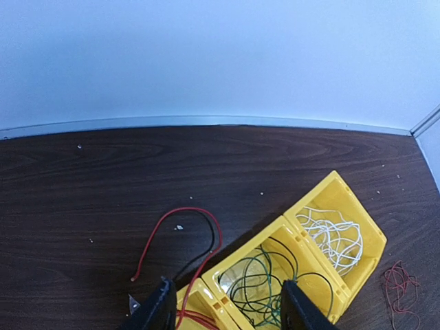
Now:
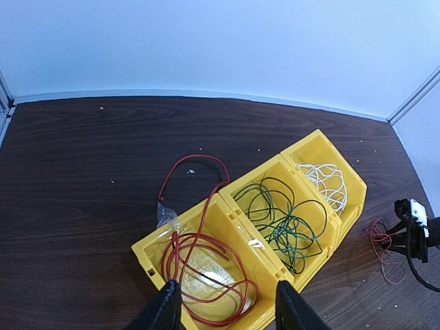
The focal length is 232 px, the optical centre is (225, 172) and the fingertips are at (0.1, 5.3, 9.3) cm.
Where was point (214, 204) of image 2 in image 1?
[196, 293]
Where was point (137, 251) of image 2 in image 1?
out of view
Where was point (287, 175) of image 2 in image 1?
[291, 242]
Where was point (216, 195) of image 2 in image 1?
[199, 281]
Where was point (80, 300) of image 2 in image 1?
out of view
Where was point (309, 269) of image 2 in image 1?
out of view
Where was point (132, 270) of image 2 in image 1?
out of view
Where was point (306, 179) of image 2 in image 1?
[313, 246]
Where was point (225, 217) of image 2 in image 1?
[209, 307]
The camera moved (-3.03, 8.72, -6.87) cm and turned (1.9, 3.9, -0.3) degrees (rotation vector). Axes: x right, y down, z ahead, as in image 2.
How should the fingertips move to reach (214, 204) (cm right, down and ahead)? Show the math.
Match in image 1: (196, 293)
Lens distortion: too large to triangulate
Depth ≈ 27.1 cm
Right of the camera ≈ -1.3 cm
Down from the camera ≈ 3.9 cm
Offset = (right, down, depth) - fingertips = (-1.3, 3.9, 27.1) - (0.1, 5.3, 9.3) = (-1.4, -1.4, 17.8) cm
Is that point where the fingertips would close? no
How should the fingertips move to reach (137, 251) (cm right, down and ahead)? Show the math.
Match in image 1: out of view, so can't triangulate
Depth ≈ 21.7 cm
Right of the camera ≈ -9.1 cm
Down from the camera ≈ 8.2 cm
Offset = (right, down, depth) - fingertips = (-9.1, 8.2, 21.7) - (0.1, 5.3, 9.3) = (-9.2, 2.9, 12.4) cm
Is that point where the fingertips would close? no
